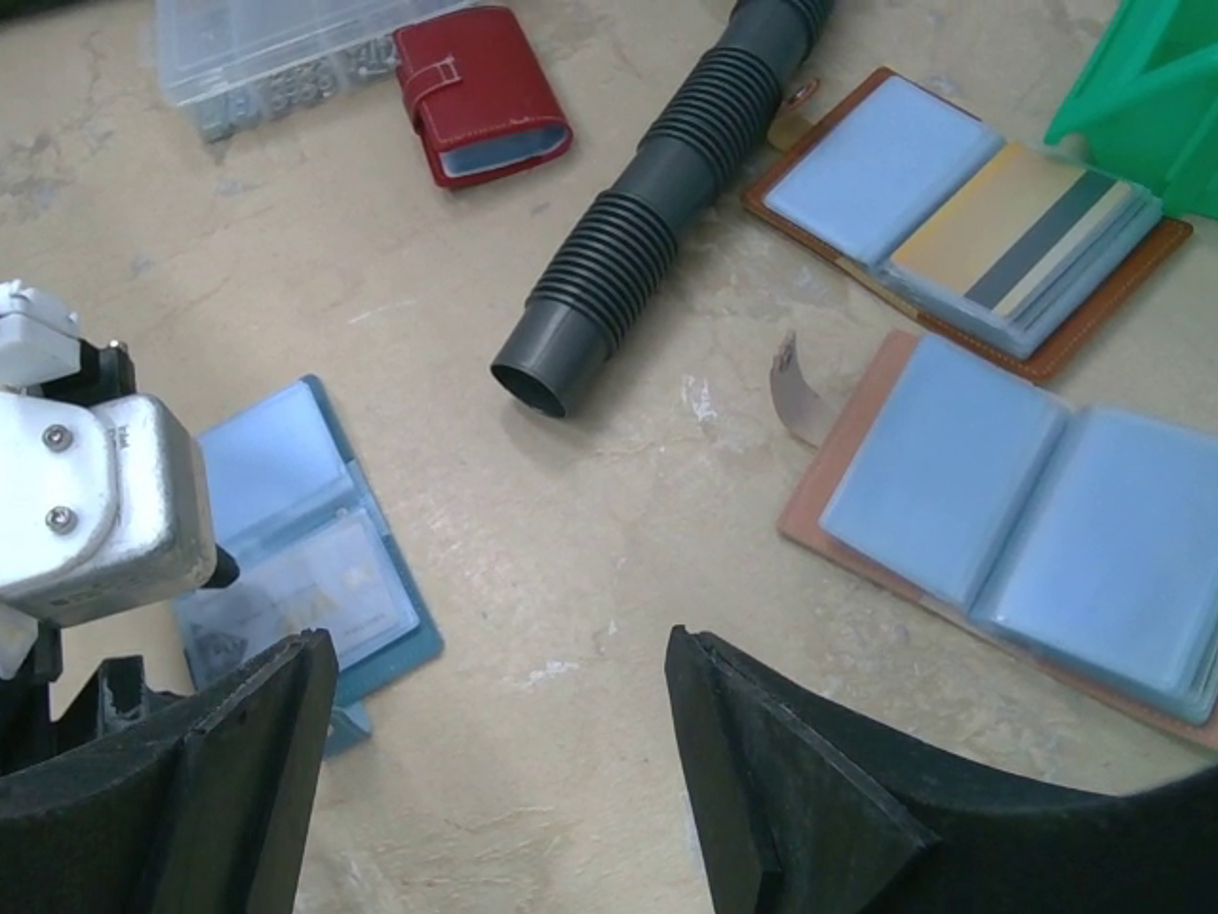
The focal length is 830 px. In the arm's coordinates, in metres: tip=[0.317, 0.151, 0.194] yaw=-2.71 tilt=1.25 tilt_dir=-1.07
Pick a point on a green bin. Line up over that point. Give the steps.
Green bin: pixel (1182, 105)
Spot straight below the gripper: (603, 800)
Offset right in the picture ≈ 0.242 m
Offset up in the picture ≈ 0.227 m
Picture right, in the arm's axes = (cos(yaw), sin(yaw)) = (cos(-2.71), sin(-2.71)) = (-0.908, -0.418)
Picture up, in the arm's axes = (-sin(yaw), cos(yaw)) = (0.418, -0.908)
Move = offset right * picture right + offset up * picture up = 0.242 * (-0.908, -0.418) + 0.227 * (0.418, -0.908) = (-0.125, -0.307) m
Goal = tip + move = (0.317, 0.151) + (-0.125, -0.307) = (0.192, -0.156) m
Distance to move = sqrt((-0.125)^2 + (-0.307)^2) = 0.331 m
Lined up before the move (within 0.02 m)? 0.331 >= 0.02, so no
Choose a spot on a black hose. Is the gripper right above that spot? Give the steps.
Black hose: pixel (611, 261)
Spot straight below the gripper: (603, 800)
Offset right in the picture ≈ 0.022 m
Offset up in the picture ≈ 0.211 m
Picture right, in the arm's axes = (cos(yaw), sin(yaw)) = (cos(-2.71), sin(-2.71)) = (-0.908, -0.418)
Picture up, in the arm's axes = (-sin(yaw), cos(yaw)) = (0.418, -0.908)
Move = offset right * picture right + offset up * picture up = 0.022 * (-0.908, -0.418) + 0.211 * (0.418, -0.908) = (0.068, -0.201) m
Goal = tip + move = (0.317, 0.151) + (0.068, -0.201) = (0.385, -0.050) m
Distance to move = sqrt(0.068^2 + (-0.201)^2) = 0.212 m
Lined up (within 0.02 m)? 0.212 >= 0.02, so no
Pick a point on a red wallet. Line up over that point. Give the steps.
Red wallet: pixel (476, 94)
Spot straight below the gripper: (603, 800)
Offset right in the picture ≈ -0.038 m
Offset up in the picture ≈ 0.338 m
Picture right, in the arm's axes = (cos(yaw), sin(yaw)) = (cos(-2.71), sin(-2.71)) = (-0.908, -0.418)
Picture up, in the arm's axes = (-sin(yaw), cos(yaw)) = (0.418, -0.908)
Move = offset right * picture right + offset up * picture up = -0.038 * (-0.908, -0.418) + 0.338 * (0.418, -0.908) = (0.176, -0.291) m
Goal = tip + move = (0.317, 0.151) + (0.176, -0.291) = (0.493, -0.140) m
Distance to move = sqrt(0.176^2 + (-0.291)^2) = 0.340 m
Lined up before the move (within 0.02 m)? 0.340 >= 0.02, so no
